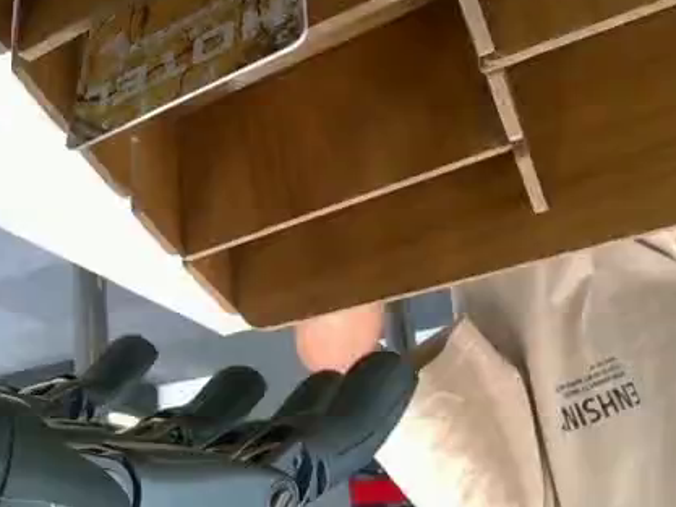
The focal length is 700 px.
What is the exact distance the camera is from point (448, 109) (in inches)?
7.84

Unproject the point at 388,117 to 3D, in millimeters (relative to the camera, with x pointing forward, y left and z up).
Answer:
(205, -13, 39)

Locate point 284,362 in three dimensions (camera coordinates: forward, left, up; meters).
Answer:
(1.207, 0.095, -0.187)

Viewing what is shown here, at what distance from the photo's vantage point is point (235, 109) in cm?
22.5

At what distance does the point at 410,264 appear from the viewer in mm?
221

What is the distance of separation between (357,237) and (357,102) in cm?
4.4

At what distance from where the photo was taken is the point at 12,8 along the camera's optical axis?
0.537 feet

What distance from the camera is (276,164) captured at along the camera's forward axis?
0.212 meters

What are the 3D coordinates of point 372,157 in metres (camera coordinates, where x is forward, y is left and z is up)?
(0.202, -0.009, 0.027)

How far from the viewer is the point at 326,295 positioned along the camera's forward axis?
0.227 m

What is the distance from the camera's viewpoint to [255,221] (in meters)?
0.208

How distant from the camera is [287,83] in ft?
0.728

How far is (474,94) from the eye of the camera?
19.8cm
